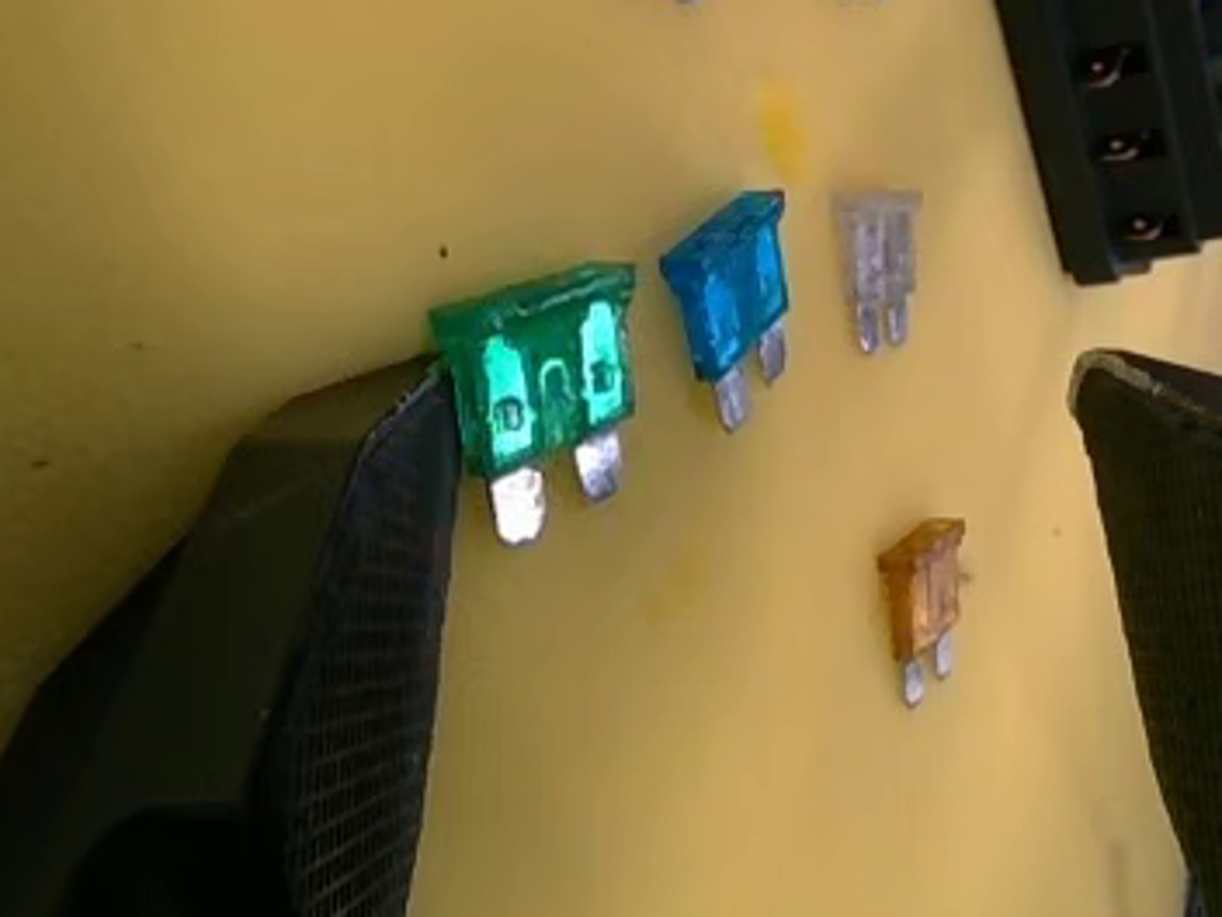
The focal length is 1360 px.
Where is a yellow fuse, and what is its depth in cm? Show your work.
Position in the image: (925, 574)
Edges: (921, 526), (921, 699)
Span in the image = 699 - 526 = 173 px
True span ≈ 2.1 cm
Depth = focal length · true span / span in the image = 1360 · 2.1 / 173 = 16.5 cm
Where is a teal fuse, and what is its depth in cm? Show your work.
Position in the image: (723, 269)
Edges: (721, 214), (730, 430)
Span in the image = √((730 - 721)² + (430 - 214)²) = 216 px
True span ≈ 2.0 cm
Depth = focal length · true span / span in the image = 1360 · 2.0 / 216 = 12.6 cm
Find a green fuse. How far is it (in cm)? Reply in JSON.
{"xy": [529, 349], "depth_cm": 9.7}
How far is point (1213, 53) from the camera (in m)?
0.217
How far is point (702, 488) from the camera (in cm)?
12.4
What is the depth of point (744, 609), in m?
0.127
